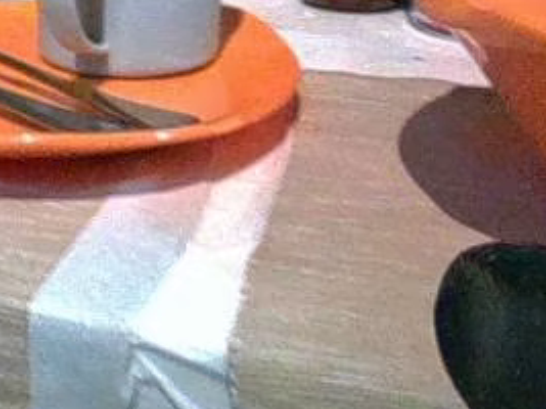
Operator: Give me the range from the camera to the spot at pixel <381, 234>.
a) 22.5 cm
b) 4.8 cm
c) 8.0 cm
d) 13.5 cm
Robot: a
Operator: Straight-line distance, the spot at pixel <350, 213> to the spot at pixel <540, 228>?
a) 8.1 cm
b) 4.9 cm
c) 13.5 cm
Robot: b
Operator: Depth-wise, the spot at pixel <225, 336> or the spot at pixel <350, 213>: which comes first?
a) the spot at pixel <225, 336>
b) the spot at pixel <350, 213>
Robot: a
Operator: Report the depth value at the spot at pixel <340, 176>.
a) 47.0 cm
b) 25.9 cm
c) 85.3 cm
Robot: b
